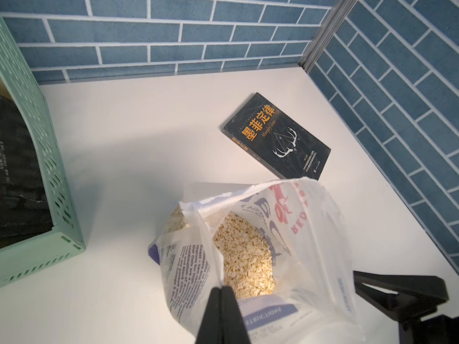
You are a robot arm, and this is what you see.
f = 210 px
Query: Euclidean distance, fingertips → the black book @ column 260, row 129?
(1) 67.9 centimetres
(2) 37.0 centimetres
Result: 2
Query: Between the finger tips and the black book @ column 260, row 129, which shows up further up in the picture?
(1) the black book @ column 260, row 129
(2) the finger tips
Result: 1
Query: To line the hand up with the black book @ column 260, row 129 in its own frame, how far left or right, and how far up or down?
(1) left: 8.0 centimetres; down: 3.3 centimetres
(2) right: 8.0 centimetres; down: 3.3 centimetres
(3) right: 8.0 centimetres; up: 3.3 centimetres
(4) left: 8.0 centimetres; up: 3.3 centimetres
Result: 2
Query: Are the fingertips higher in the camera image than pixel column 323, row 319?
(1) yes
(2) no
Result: 1
